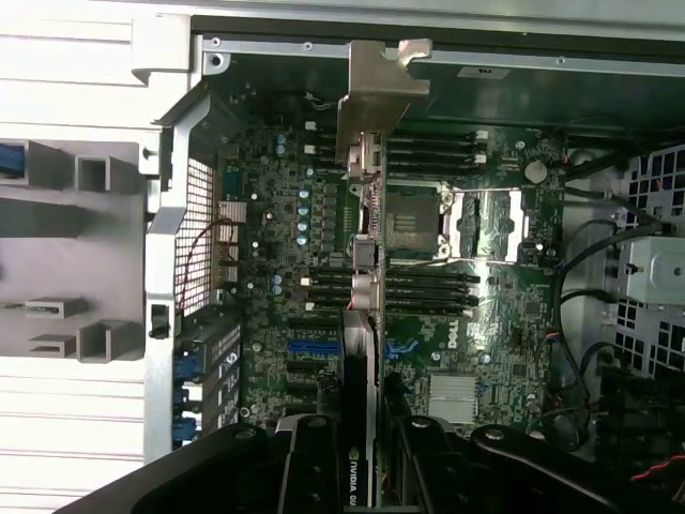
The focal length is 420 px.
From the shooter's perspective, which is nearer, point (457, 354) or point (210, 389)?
point (210, 389)

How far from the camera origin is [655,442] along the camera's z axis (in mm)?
319

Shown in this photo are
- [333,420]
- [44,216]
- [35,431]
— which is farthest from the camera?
[35,431]

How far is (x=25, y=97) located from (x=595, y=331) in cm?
58.5

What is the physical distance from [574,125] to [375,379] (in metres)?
0.335

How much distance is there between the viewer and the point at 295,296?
15.10 inches

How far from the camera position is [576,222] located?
38.6cm

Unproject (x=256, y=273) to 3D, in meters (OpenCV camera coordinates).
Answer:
(-0.076, 0.010, 0.378)

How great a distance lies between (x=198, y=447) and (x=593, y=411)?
377 mm

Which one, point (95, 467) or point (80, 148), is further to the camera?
point (95, 467)

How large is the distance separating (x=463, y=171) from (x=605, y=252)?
15.6cm

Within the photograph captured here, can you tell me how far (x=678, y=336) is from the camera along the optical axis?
318 millimetres

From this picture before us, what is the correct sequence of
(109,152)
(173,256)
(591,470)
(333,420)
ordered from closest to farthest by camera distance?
(591,470), (333,420), (173,256), (109,152)

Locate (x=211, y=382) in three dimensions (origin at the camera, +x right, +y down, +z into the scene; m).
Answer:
(-0.093, 0.087, 0.301)

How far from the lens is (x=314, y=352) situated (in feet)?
1.269

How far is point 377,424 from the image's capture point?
0.447ft

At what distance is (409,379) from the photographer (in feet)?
1.274

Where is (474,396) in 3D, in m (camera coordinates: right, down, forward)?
(0.122, 0.123, 0.384)

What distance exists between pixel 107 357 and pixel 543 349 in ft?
1.279

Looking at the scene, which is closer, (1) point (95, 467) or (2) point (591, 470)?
(2) point (591, 470)

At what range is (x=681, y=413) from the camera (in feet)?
1.018

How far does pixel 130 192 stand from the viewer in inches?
15.27

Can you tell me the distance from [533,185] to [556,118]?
59mm
